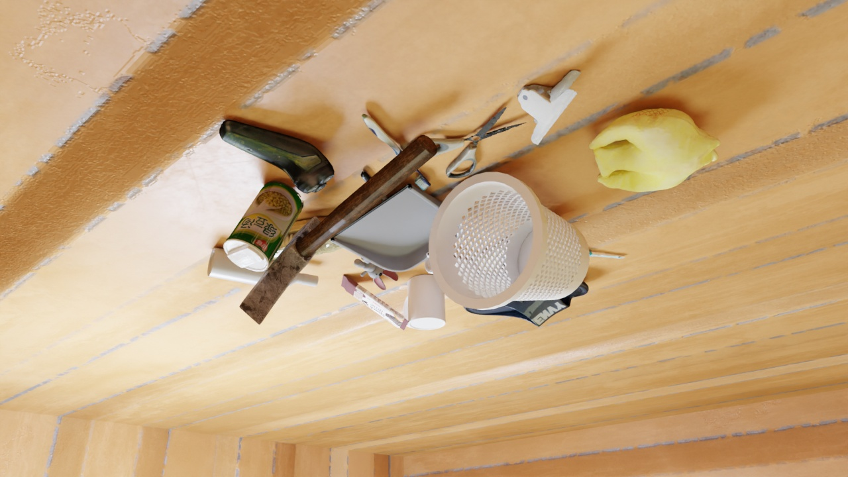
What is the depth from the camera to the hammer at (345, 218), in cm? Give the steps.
Opposite edges: (243, 311), (426, 135)
Physical span across the line of sight ≈ 33.4 cm
Span in pixels = √((426 - 243)² + (311 - 135)²) = 254 px
Focal length ≈ 610 px
Distance from the camera = focal length · physical span / span in pixels = 610 · 33.4 / 254 = 80.2 cm
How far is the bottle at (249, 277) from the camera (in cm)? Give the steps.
Opposite edges: (208, 261), (317, 283)
Physical span across the line of sight ≈ 20.3 cm
Span in pixels = √((317 - 208)² + (283 - 261)²) = 111 px
Distance from the camera = focal length · physical span / span in pixels = 610 · 20.3 / 111 = 111.6 cm
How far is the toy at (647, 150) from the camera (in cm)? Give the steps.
Opposite edges: (598, 170), (719, 141)
Physical span across the line of sight ≈ 16.2 cm
Span in pixels = √((719 - 598)² + (170 - 141)²) = 124 px
Distance from the camera = focal length · physical span / span in pixels = 610 · 16.2 / 124 = 79.7 cm
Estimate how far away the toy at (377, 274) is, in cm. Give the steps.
Opposite edges: (353, 262), (398, 279)
Physical span across the line of sight ≈ 8.9 cm
Span in pixels = √((398 - 353)² + (279 - 262)²) = 48 px
Distance from the camera = focal length · physical span / span in pixels = 610 · 8.9 / 48 = 113.1 cm
